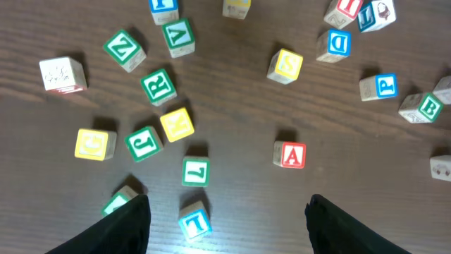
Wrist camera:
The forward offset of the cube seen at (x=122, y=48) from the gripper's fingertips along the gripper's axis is 7.3 in.
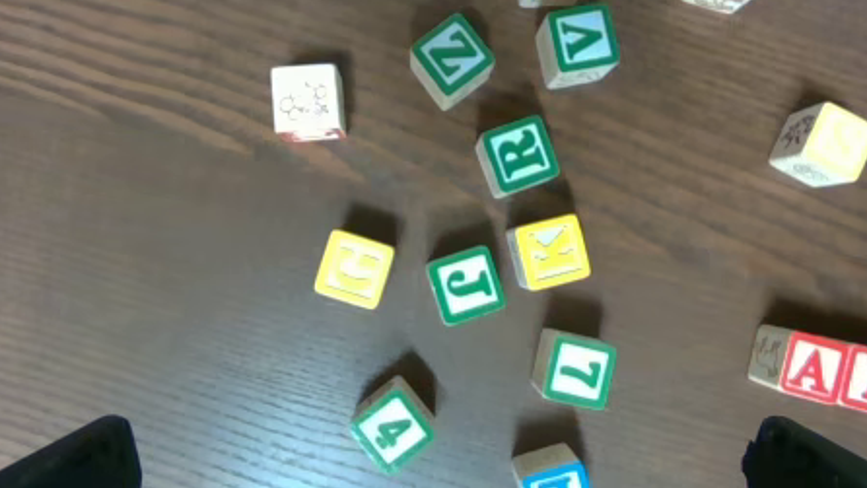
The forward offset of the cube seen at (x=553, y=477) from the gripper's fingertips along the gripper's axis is 5.5 in.
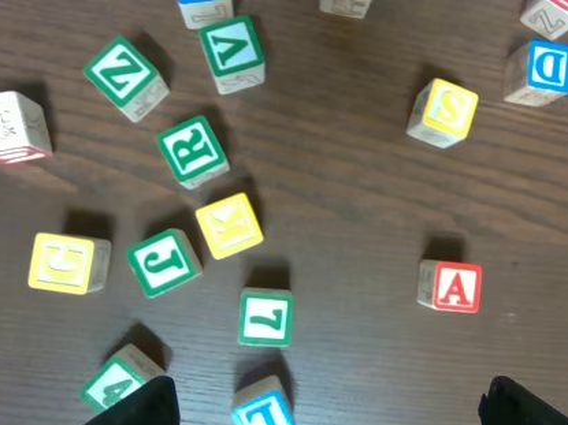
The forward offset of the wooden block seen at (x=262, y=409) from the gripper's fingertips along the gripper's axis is 4.6 in.
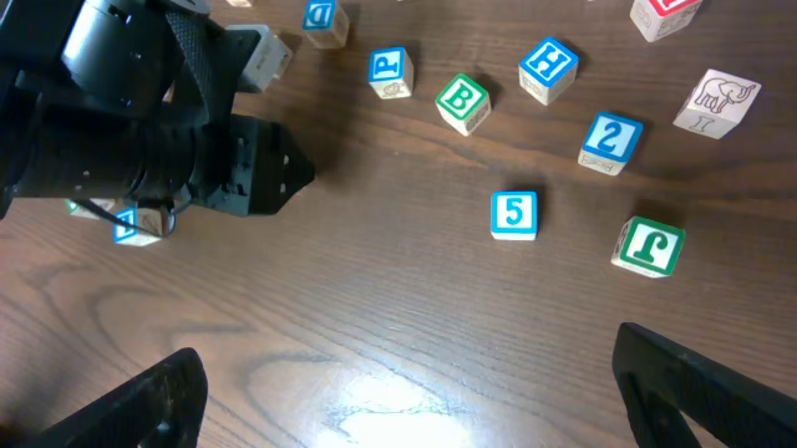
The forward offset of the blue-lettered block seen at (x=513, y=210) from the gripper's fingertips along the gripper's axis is 7.2 in.
